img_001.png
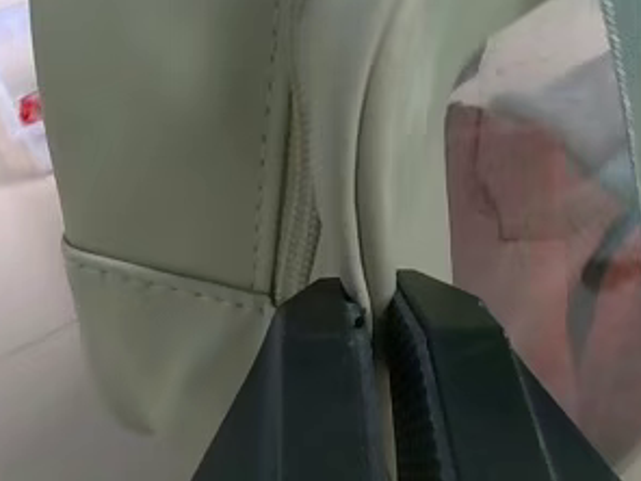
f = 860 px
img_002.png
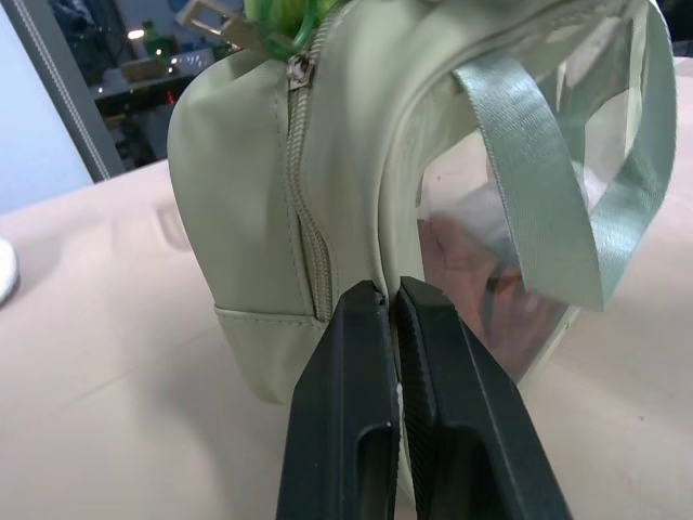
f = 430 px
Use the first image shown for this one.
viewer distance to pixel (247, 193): 12.5 centimetres.
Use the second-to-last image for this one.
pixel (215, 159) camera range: 12.7 centimetres.
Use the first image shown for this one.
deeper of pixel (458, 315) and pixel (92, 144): Pixel (92, 144).
